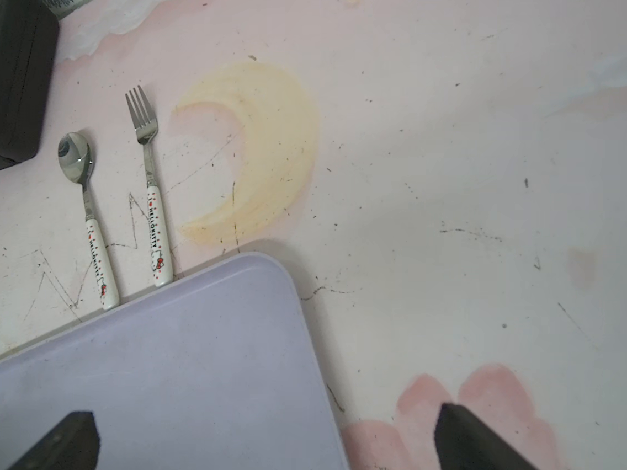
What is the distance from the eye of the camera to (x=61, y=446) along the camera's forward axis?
0.076 m

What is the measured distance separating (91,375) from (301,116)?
0.249 metres

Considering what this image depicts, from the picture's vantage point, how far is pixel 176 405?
0.814ft

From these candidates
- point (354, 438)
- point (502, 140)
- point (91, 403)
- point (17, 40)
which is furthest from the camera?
point (17, 40)

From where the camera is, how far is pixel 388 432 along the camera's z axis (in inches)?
8.48

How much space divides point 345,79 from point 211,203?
13.6 centimetres

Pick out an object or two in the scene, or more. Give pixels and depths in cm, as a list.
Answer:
- Hello Kitty spoon (75, 159): 32.3 cm

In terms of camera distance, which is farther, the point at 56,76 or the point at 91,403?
the point at 56,76

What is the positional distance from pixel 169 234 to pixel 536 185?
251 millimetres

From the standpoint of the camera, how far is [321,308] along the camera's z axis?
0.242m

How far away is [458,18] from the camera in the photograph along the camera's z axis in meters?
0.274

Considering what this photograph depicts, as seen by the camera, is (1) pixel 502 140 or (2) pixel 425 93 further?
(2) pixel 425 93

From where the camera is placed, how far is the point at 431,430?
211 millimetres

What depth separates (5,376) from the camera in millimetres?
292

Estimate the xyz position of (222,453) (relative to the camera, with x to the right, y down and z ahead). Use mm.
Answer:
(-59, 128, 233)

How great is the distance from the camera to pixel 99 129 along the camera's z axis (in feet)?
1.137

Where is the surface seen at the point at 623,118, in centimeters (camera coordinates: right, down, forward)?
(17.0, -6.1, 23.0)

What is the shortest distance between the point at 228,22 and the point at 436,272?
0.915ft
